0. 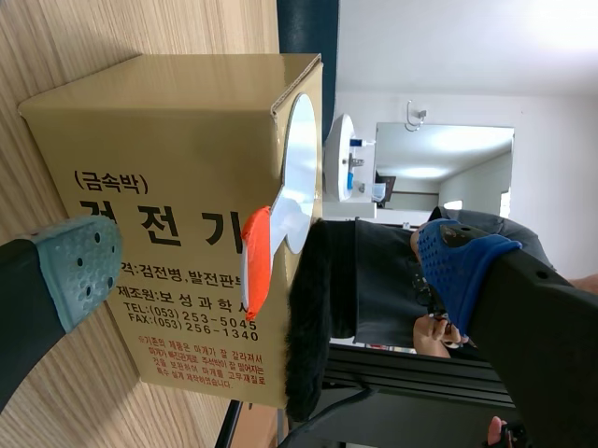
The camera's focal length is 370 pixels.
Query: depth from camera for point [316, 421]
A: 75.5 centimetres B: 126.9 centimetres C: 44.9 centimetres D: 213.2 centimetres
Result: A
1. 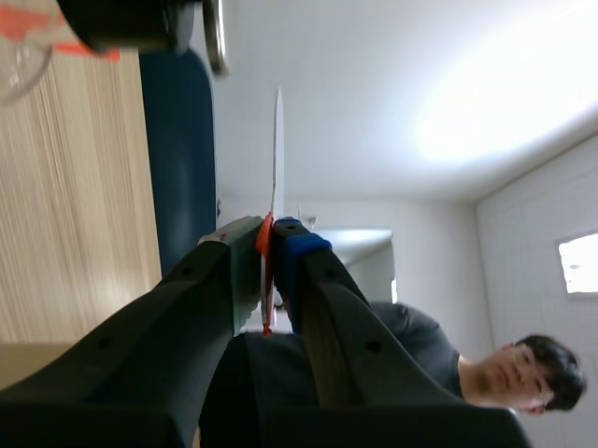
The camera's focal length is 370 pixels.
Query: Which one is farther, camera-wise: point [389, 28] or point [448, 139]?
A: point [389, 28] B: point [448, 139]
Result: B
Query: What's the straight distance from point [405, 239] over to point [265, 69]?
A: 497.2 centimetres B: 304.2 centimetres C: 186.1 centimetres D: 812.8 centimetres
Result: C
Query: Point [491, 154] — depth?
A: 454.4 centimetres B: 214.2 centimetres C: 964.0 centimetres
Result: B
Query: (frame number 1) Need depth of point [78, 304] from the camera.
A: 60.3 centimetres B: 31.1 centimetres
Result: B
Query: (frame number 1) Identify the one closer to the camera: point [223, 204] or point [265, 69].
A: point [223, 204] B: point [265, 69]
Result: B
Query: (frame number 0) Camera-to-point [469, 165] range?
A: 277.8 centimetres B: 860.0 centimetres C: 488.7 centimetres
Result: A
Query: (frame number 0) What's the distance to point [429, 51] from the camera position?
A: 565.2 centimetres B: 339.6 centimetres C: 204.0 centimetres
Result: C
